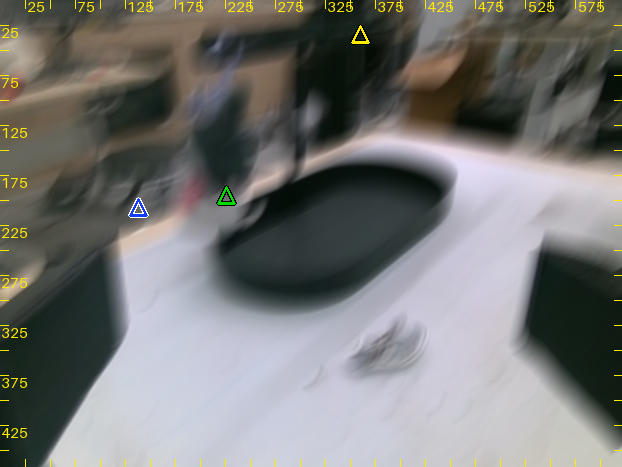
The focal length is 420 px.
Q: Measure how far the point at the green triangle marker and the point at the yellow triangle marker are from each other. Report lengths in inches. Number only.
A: 9.0
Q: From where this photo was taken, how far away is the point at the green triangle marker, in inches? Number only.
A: 13.9
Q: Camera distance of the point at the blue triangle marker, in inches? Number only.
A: 75.4
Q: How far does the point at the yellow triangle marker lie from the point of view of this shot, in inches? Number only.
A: 17.3
